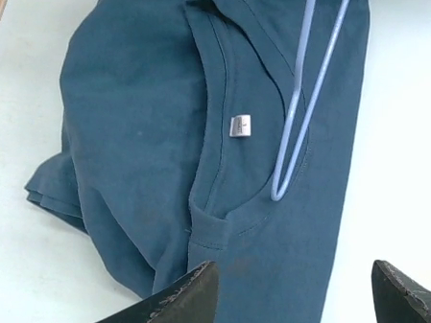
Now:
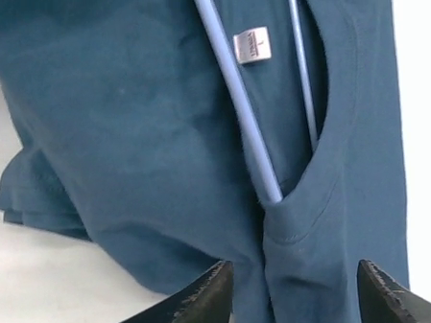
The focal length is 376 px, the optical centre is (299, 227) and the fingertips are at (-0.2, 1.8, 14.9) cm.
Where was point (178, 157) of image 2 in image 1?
[155, 186]
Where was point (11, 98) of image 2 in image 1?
[66, 118]
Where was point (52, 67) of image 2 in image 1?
[99, 107]
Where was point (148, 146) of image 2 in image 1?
[139, 173]
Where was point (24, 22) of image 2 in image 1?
[95, 76]
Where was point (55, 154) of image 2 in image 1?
[78, 161]
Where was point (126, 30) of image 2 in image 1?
[157, 96]
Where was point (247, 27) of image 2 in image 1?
[241, 113]
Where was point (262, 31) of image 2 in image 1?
[247, 117]
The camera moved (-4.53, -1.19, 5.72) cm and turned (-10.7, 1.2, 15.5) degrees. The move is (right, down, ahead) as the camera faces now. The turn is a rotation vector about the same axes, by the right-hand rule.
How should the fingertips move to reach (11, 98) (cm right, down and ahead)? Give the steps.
In image 1: (66, 118)
Lens distortion: small, but there's too little parallax to triangulate reliably
Estimated depth ≈ 16.0 cm
Right of the camera ≈ -12.4 cm
Down from the camera ≈ -5.6 cm
From the fingertips = (right, down, depth) − fingertips = (-12.4, -5.6, 16.0) − (-0.2, 1.8, 14.9) = (-12.2, -7.4, 1.1) cm
If I closed now, would that point be between the fingertips? no
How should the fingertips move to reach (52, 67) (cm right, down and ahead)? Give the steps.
In image 1: (99, 107)
Lens distortion: small
Without the rotation = (99, 107) rotated by (10.7, -1.2, -15.5) degrees = (38, 89)
Shift in y = 89 − 67 = 22 px
Pixels from centre = 89 − 227 = -138 px
Depth = (focal length × move down − pixels from centre × move ahead) / shift = (376 × (-1.19) − (-138) × 5.72) / 22 = (-447.44 − (-789.36)) / 22 = 341.92 / 22 = 15.5 cm
Right of the camera ≈ -10.3 cm
Down from the camera ≈ -6.7 cm
From the fingertips = (right, down, depth) − fingertips = (-10.3, -6.7, 15.5) − (-0.2, 1.8, 14.9) = (-10.1, -8.5, 0.6) cm
If I closed now, would that point be between the fingertips? no
